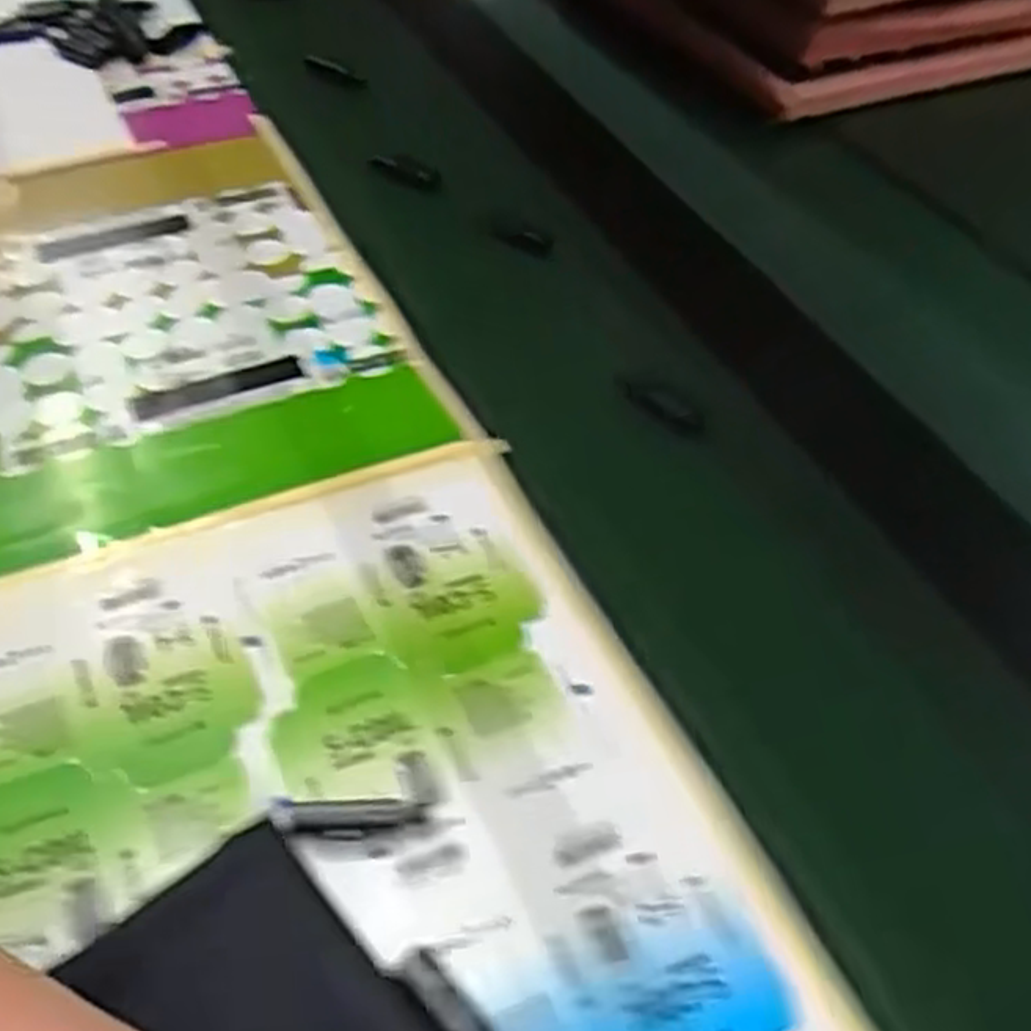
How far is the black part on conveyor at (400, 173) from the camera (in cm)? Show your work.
Edge pixels: (370, 158), (441, 186)
True size ≈ 5.5 cm
Size in pixels = √((441 − 370)² + (186 − 158)²) = 76 px
Focal length ≈ 1120 px
Distance = focal length × true size / size in pixels = 1120 × 5.5 / 76 = 81.1 cm
